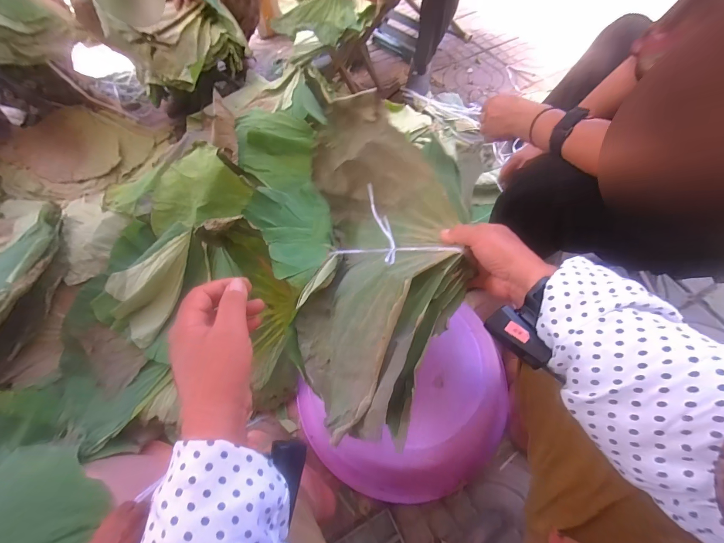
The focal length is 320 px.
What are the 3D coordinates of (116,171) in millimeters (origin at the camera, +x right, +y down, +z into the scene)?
(-926, -378, 1214)

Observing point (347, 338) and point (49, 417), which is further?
point (49, 417)

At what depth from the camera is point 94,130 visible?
124.1cm

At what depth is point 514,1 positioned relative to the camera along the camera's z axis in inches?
61.57

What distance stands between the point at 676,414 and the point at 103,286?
1070mm

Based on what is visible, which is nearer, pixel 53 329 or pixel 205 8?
pixel 53 329

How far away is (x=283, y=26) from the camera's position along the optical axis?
103.7 centimetres

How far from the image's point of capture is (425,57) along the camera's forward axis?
119.2cm

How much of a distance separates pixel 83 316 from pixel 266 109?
79.2 cm

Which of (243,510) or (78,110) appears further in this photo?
(78,110)

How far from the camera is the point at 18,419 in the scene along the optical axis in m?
0.738

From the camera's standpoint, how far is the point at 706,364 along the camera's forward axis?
0.235 m

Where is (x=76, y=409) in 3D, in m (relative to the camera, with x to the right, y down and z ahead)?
(-0.676, 0.329, 0.763)

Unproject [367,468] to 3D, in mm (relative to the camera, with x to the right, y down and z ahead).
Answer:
(13, 426, 695)

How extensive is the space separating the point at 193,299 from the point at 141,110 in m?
1.767

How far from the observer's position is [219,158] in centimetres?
82.1

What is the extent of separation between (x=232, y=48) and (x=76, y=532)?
1.325 metres

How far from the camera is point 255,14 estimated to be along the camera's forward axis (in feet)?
4.142

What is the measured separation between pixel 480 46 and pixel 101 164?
1.695m

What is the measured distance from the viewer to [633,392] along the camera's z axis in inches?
10.15

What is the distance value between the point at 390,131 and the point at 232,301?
0.363 m

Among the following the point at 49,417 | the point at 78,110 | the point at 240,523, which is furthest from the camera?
the point at 78,110

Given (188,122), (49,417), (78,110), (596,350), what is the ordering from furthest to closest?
(78,110) → (188,122) → (49,417) → (596,350)
